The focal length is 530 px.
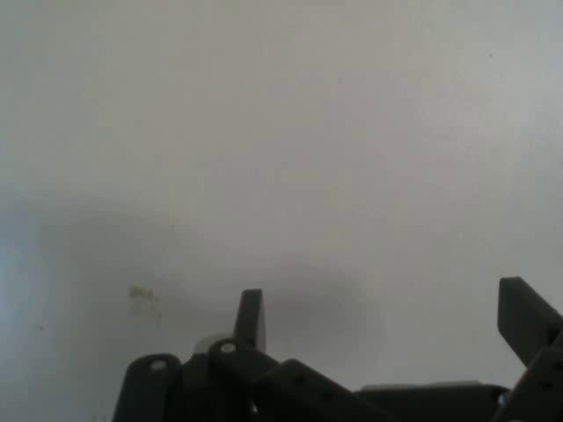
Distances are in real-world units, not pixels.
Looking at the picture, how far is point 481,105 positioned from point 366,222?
93 millimetres

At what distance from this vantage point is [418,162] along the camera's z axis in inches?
12.17

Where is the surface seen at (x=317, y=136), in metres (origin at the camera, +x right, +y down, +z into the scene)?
(0.020, -0.043, 0.310)

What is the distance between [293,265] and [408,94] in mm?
120

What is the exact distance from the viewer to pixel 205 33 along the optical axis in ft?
1.004

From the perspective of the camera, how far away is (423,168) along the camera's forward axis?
30.9 cm

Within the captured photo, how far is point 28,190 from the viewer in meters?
0.320

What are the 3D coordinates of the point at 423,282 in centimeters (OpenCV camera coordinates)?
(8.4, 4.3, 31.7)

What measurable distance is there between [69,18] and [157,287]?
165mm

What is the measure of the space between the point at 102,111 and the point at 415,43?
18.4 centimetres

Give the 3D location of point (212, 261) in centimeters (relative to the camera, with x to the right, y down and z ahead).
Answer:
(-4.2, 3.1, 32.0)

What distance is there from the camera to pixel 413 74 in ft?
0.997

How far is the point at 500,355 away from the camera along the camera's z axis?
320 millimetres

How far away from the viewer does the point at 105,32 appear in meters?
0.308

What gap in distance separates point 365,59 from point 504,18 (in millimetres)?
79

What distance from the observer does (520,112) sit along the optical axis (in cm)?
30.4

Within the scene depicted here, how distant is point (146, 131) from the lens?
1.027 feet

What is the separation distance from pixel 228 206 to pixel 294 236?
0.142 feet
